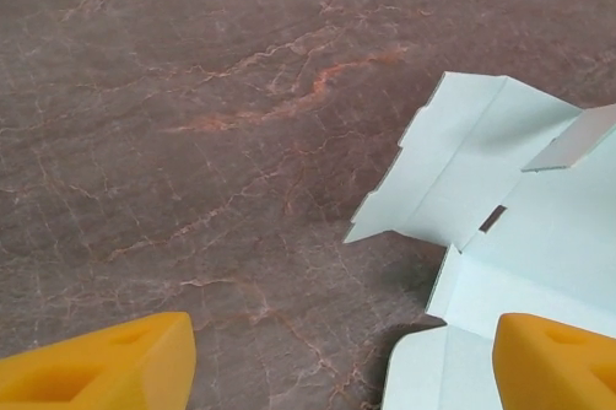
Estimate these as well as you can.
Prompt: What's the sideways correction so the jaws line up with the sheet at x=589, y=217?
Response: Right by 128mm.

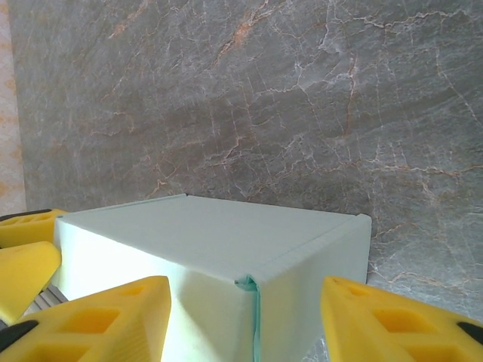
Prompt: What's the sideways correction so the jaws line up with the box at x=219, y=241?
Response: Left by 11mm.

